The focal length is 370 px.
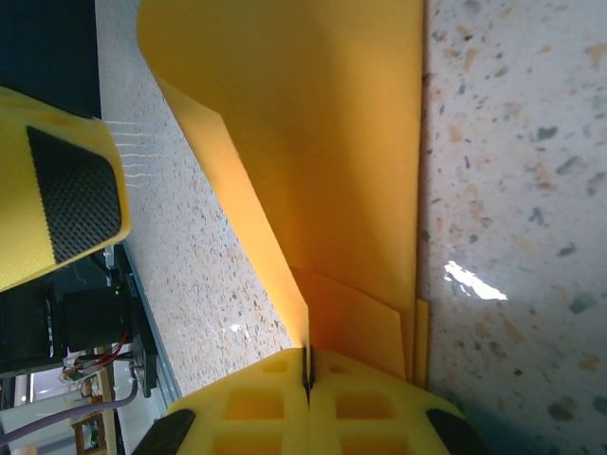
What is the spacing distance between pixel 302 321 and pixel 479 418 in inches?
1.75

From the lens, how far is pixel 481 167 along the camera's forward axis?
0.196 ft

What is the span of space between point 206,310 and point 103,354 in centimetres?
26.7

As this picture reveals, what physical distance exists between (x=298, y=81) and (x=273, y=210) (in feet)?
0.104

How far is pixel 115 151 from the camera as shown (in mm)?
76

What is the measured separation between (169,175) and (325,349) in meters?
0.180

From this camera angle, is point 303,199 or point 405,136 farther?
point 303,199

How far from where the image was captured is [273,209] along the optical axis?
9.4cm

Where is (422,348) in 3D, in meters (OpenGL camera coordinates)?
(0.023, -0.023, -0.073)

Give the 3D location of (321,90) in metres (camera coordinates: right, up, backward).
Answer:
(0.004, 0.032, -0.083)

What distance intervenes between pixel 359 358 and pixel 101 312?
0.370m

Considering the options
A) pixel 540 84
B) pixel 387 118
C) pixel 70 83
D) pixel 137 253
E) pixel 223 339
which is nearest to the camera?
pixel 540 84

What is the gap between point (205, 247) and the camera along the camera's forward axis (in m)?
0.185

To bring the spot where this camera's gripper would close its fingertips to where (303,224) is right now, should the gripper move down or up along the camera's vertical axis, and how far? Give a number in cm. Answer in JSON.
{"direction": "up", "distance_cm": 3.6}

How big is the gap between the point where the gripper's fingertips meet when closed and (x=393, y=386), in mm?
28

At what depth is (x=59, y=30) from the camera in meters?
0.521

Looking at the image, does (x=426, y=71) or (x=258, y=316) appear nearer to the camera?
(x=426, y=71)

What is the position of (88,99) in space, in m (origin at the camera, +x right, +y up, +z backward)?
(-0.334, 0.205, -0.569)

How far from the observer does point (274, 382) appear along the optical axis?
0.236ft

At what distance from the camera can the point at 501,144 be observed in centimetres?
5.7

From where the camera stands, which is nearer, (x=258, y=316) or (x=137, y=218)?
(x=258, y=316)

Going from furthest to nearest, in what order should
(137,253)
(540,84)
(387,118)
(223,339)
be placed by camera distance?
(137,253) > (223,339) > (387,118) > (540,84)

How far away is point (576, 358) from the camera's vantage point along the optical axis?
0.166 feet

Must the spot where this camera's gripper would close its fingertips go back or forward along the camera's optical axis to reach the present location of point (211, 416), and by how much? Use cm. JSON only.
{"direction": "back", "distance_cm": 3.2}

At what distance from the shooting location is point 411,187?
70mm

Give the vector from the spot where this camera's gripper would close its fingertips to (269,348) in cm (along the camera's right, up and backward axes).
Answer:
(-1.4, -0.7, -4.0)

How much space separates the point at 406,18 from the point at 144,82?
0.253m
